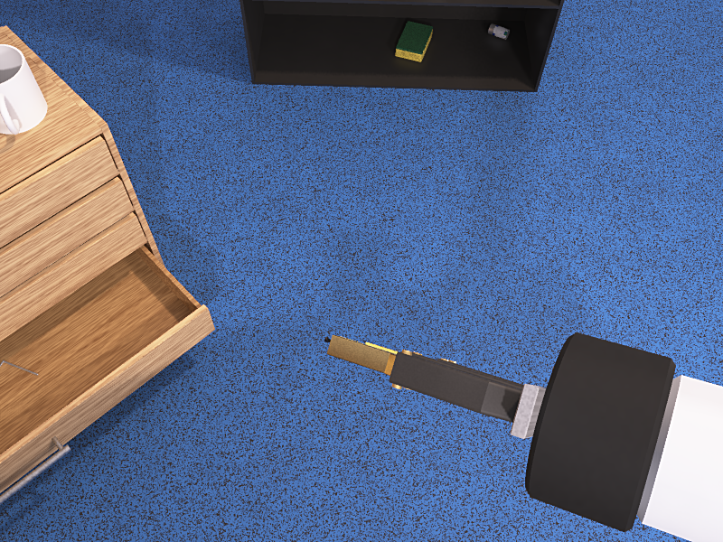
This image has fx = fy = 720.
From this vantage point, how far off is point (590, 359)? A rough figure will do. Answer: I'd say 29 centimetres.
Point (545, 419) is how far from the camera? A rough figure will do. Answer: 29 centimetres or so.
From where this photo was taken, how far away is point (535, 434)? A rough figure will do. Answer: Roughly 29 centimetres from the viewpoint.
So how far away from us is point (600, 342) in this picture? A rough figure will do. Answer: Point (600, 342) sits about 31 centimetres away.
